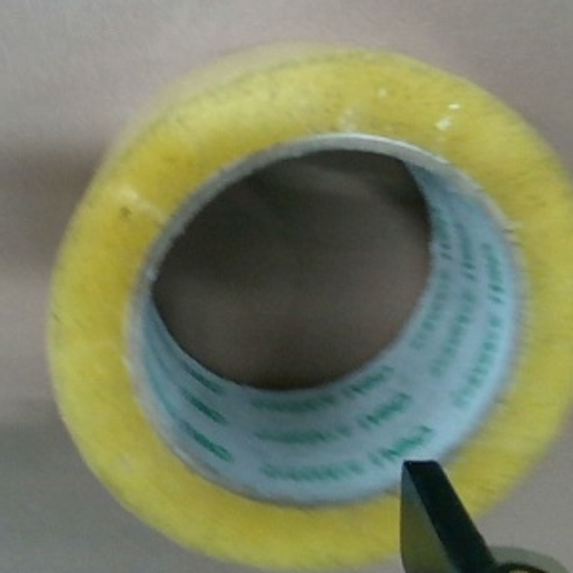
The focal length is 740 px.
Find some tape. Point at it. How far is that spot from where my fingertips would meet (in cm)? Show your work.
Where the fingertips would meet: at (186, 477), depth: about 16.4 cm
Tape: at (275, 480), depth: about 15.4 cm
Forward = object depth - fingertip depth = 15.4 - 16.4 = -1.0 cm
Right of the fingertips: about 1.9 cm
Down from the fingertips: about -0.3 cm
Straight-line distance = sqrt(forward^2 + right^2 + down^2) = sqrt((-1.0)^2 + 1.9^2 + (-0.3)^2) = 2.2 cm
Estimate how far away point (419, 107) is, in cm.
13.4
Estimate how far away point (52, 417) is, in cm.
18.9
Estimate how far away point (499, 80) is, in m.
0.179
